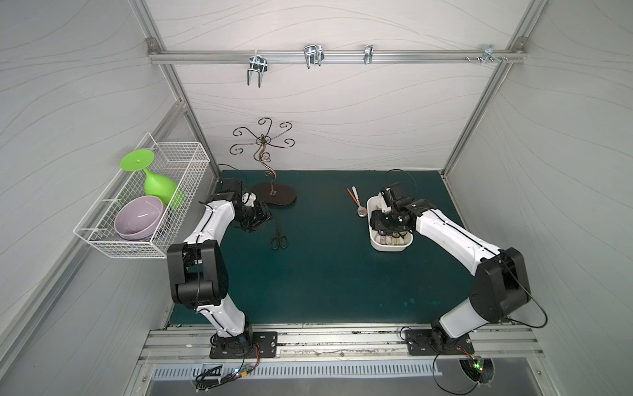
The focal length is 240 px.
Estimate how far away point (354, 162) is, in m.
1.233
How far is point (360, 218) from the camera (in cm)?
106.8
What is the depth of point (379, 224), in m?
0.795
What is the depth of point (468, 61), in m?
0.793
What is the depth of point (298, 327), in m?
0.812
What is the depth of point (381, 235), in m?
0.988
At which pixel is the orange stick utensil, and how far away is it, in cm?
(351, 194), 115.2 cm
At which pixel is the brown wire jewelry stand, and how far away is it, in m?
(281, 195), 1.144 m
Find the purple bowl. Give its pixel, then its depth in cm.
(136, 218), 62.9 cm
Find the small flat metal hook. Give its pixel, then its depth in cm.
(367, 57), 79.0 cm
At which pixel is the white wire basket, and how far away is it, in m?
(146, 211), 0.645 m
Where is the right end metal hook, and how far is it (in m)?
(489, 50), 0.775 m
